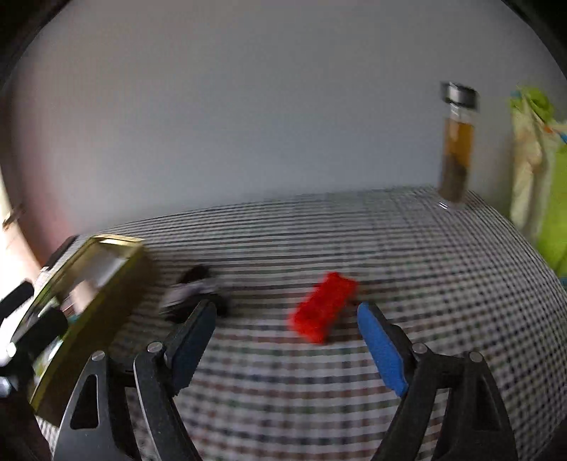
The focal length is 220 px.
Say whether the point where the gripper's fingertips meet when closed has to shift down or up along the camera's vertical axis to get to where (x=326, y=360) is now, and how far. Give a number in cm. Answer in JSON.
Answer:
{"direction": "down", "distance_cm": 4.8}

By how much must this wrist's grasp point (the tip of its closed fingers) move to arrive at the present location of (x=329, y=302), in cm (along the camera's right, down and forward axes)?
(3.4, 0.8, 3.9)

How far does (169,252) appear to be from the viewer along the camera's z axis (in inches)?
11.43

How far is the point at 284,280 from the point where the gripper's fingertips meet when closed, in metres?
0.09

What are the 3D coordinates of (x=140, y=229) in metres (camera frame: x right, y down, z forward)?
(-0.296, -0.035, 0.375)

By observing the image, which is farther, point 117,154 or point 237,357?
point 117,154

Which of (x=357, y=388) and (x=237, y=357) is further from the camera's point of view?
(x=237, y=357)

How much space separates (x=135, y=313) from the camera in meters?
0.20

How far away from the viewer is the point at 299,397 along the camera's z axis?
0.12m

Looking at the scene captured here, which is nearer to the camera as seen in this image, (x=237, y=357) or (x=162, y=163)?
(x=237, y=357)

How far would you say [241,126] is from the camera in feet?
1.02

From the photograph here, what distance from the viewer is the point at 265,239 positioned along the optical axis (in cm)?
28.5

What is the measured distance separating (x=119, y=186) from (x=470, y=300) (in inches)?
23.77

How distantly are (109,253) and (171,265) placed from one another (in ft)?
0.47

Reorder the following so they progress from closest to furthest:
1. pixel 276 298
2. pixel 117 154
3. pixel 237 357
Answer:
1. pixel 237 357
2. pixel 276 298
3. pixel 117 154

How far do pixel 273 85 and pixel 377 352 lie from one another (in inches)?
13.86

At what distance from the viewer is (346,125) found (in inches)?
11.97

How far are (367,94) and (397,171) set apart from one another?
0.15m

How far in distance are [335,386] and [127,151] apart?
48.1 centimetres

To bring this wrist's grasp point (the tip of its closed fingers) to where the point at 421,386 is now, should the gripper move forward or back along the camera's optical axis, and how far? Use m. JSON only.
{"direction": "back", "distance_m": 0.079}

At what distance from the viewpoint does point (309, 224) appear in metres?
0.30

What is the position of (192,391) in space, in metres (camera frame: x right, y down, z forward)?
(-0.071, 0.111, 0.130)

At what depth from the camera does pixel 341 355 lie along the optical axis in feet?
0.48

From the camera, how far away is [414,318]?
159 millimetres

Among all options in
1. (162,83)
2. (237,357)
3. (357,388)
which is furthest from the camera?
(162,83)

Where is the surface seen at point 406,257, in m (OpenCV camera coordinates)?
(0.136, 0.012, 0.221)
